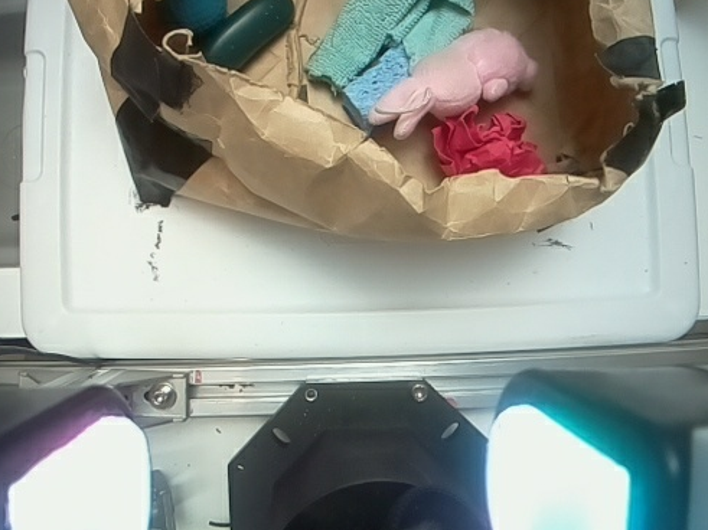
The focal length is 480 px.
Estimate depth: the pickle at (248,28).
26cm
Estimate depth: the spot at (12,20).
26cm
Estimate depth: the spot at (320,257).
28cm
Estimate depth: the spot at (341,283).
28cm
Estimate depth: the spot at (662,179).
30cm
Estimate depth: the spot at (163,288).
27cm
